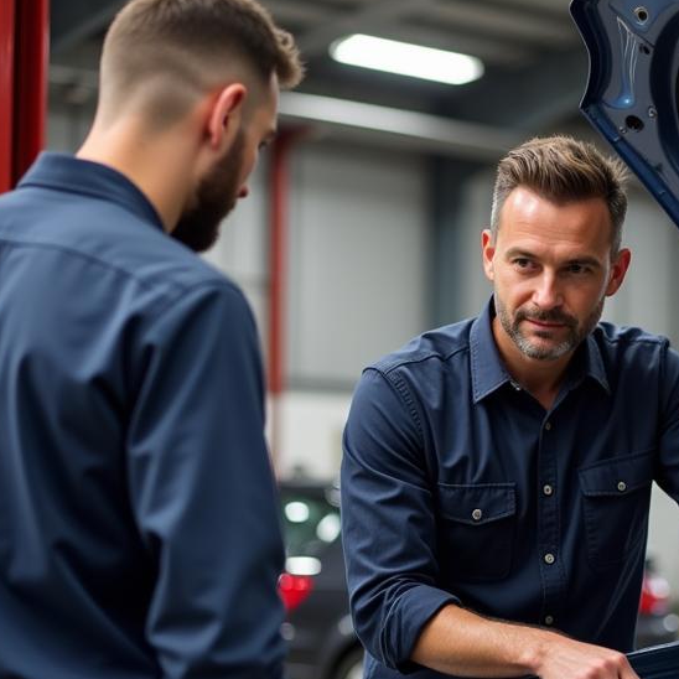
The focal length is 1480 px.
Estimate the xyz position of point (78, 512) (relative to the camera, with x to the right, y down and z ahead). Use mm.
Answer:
(-246, 163, 1412)

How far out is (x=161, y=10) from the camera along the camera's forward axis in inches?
61.0

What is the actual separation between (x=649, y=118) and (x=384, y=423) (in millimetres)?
680

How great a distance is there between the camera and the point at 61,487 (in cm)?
140

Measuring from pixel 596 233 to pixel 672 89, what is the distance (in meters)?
0.27

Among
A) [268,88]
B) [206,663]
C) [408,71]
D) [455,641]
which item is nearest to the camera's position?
[206,663]

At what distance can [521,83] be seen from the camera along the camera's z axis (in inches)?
505

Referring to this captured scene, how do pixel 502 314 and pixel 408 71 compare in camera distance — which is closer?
pixel 502 314

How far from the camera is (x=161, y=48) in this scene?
1.53m

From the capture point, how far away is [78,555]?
1.41 metres

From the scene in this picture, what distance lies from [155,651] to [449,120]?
1220cm

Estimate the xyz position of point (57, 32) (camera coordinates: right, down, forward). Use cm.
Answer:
(-197, -215, 1075)

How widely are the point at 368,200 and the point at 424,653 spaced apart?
11252 millimetres

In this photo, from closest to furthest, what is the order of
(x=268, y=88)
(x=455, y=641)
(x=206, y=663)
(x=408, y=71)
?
(x=206, y=663) → (x=268, y=88) → (x=455, y=641) → (x=408, y=71)

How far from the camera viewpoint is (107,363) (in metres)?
1.38

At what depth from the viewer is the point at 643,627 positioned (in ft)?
25.0

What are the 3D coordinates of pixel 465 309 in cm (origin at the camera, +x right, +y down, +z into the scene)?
(114, -28, 1345)

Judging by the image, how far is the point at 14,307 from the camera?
1.43 metres

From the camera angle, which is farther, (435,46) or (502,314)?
(435,46)

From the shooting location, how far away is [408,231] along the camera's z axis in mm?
13691

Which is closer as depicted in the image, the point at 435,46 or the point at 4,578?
the point at 4,578

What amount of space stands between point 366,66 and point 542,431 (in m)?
10.4

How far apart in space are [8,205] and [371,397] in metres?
1.16
